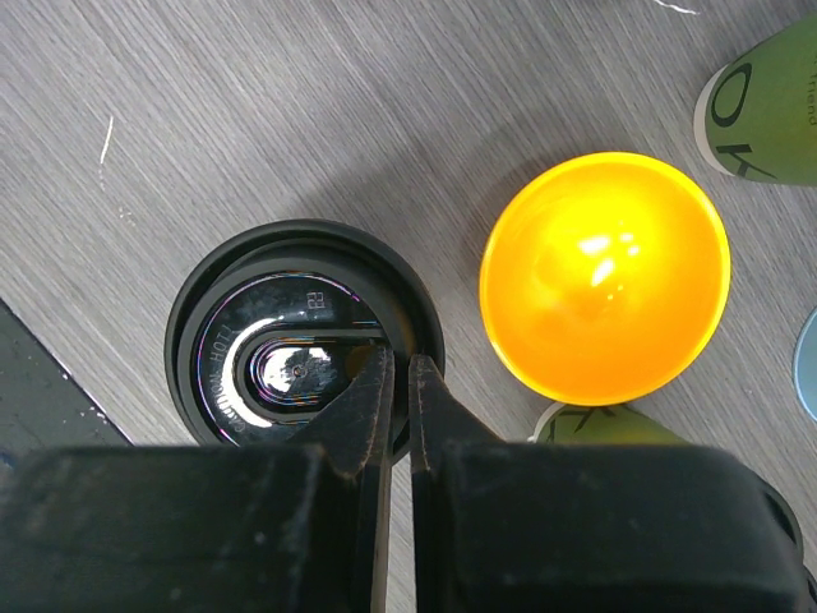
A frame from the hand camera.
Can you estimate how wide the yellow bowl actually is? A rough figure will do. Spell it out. eleven centimetres
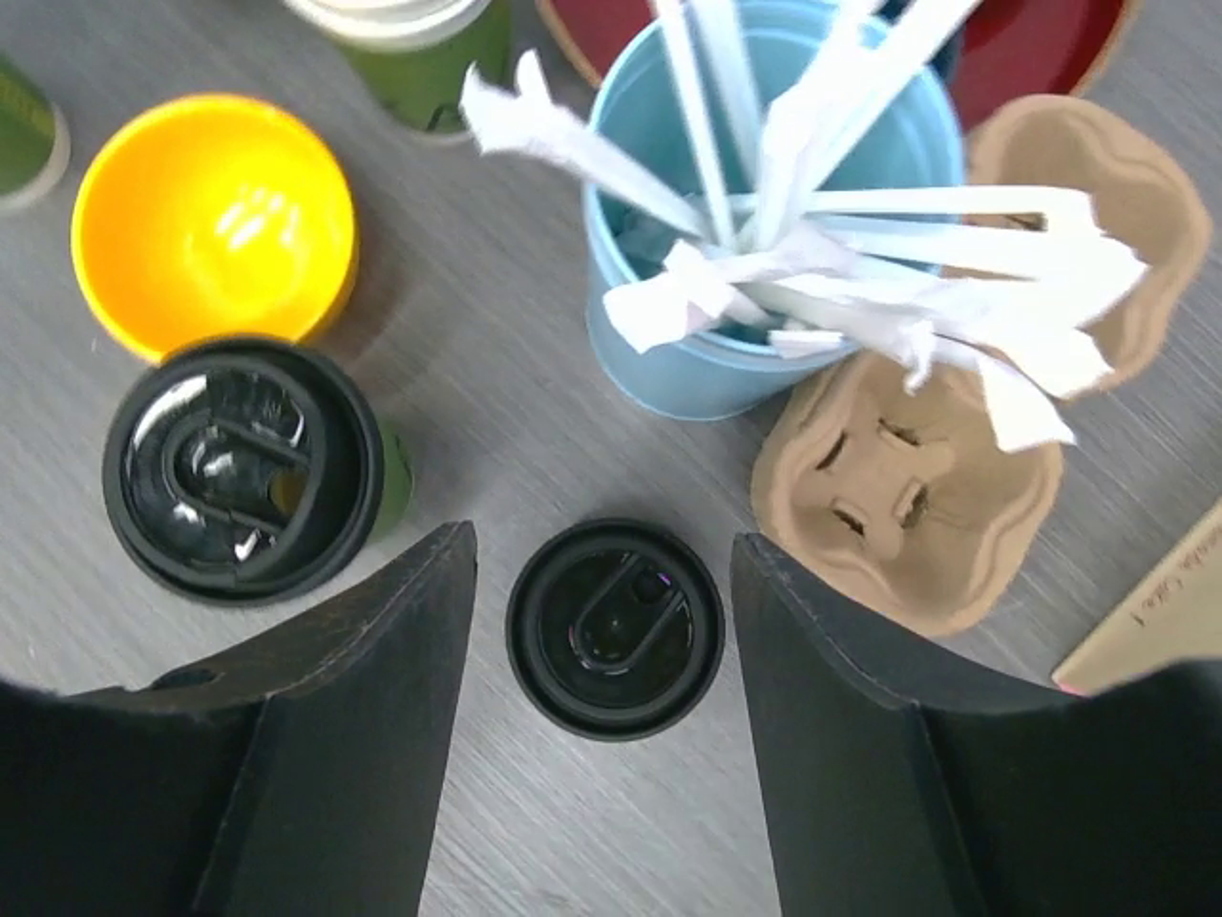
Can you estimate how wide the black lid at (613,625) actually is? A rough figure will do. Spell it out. nine centimetres
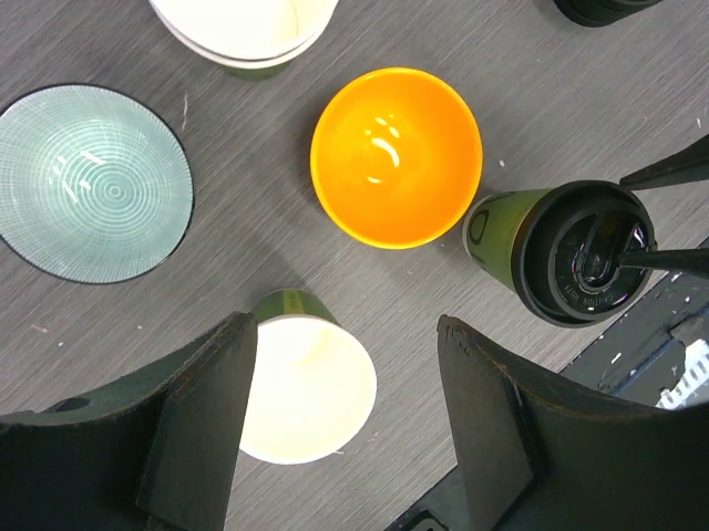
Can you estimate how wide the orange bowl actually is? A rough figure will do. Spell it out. eleven centimetres
